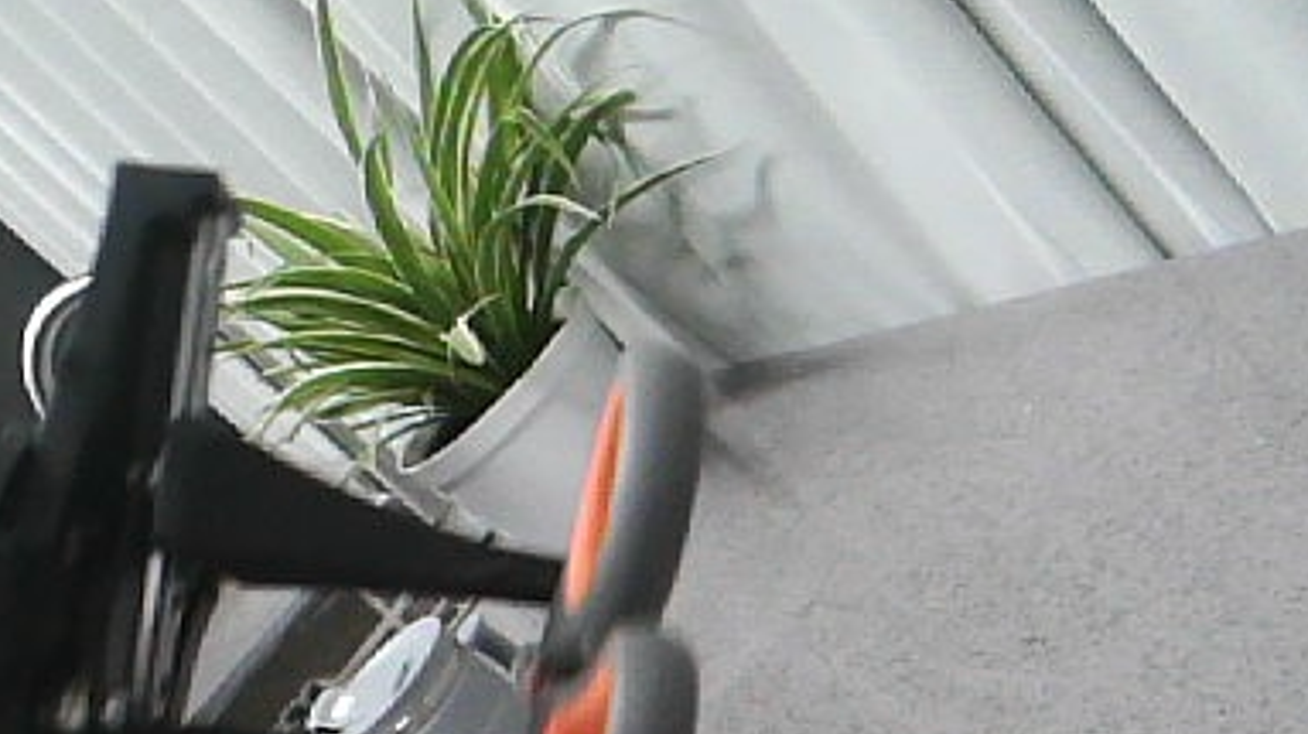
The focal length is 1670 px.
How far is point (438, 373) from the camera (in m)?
1.09
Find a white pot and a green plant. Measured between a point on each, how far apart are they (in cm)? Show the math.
White pot: pixel (517, 469), depth ≈ 110.1 cm
Green plant: pixel (394, 322), depth ≈ 107.3 cm
Offset in the image plane ≈ 11.9 cm
Depth offset = 110.1 - 107.3 = 2.8 cm
Straight-line distance = √(offset in the image plane² + depth offset²) = √(11.9² + 2.8²) = 12.2 cm
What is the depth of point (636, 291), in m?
1.23
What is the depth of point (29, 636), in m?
0.26
